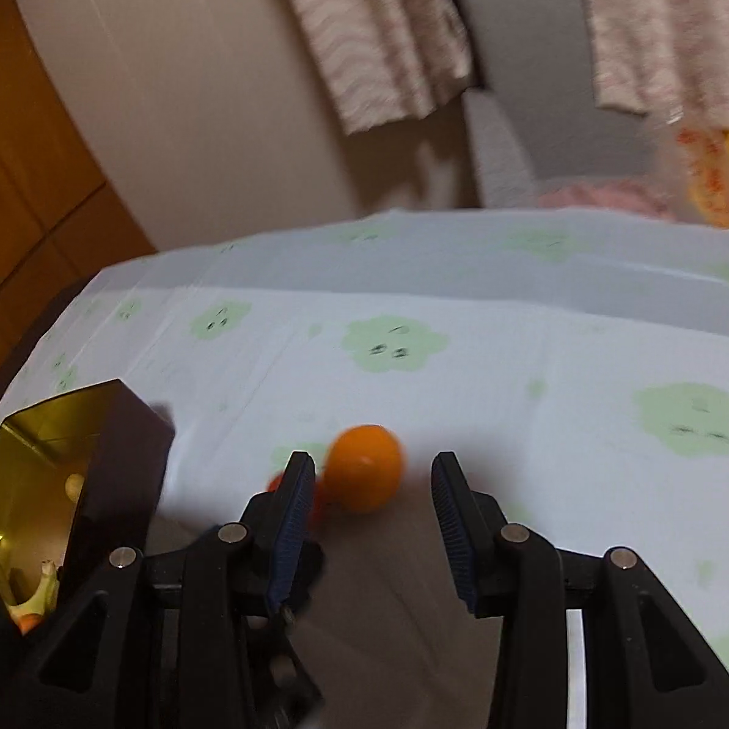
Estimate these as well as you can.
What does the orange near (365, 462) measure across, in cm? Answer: ~3.2 cm.
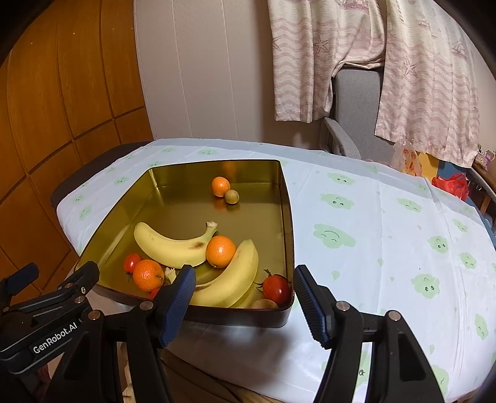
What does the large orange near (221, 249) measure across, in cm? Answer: ~3.3 cm.
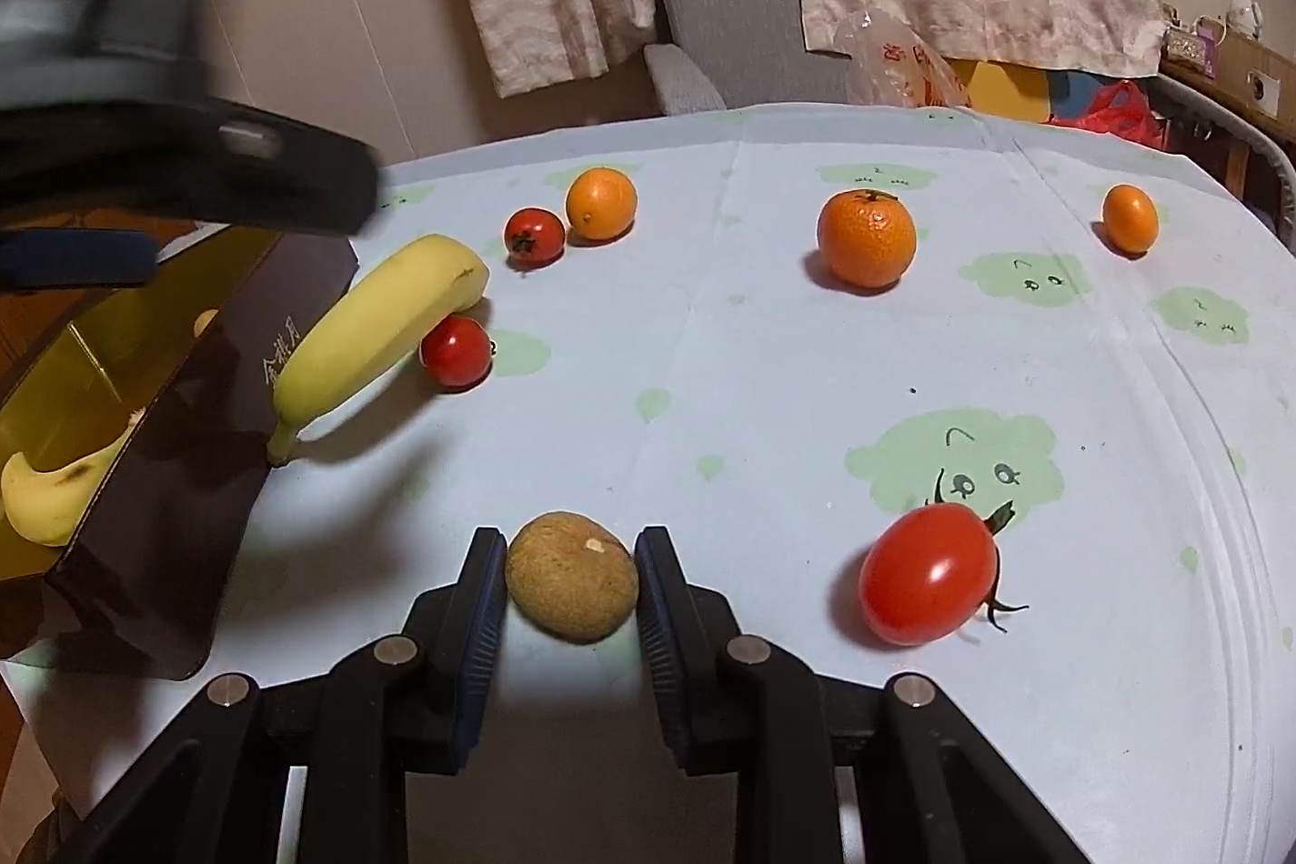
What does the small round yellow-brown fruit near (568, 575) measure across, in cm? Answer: ~3.0 cm.
